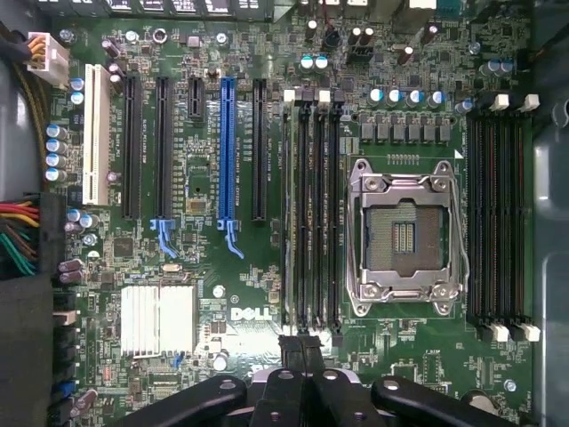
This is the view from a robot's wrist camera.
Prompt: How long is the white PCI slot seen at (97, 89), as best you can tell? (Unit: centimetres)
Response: ~8.5 cm.

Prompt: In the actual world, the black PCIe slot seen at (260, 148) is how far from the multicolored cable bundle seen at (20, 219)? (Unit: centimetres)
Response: ~14.3 cm.

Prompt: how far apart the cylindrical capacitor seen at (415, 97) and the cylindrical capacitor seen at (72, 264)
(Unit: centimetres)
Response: ~24.3 cm.

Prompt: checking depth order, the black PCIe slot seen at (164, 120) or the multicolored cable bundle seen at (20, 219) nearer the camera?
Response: The multicolored cable bundle.

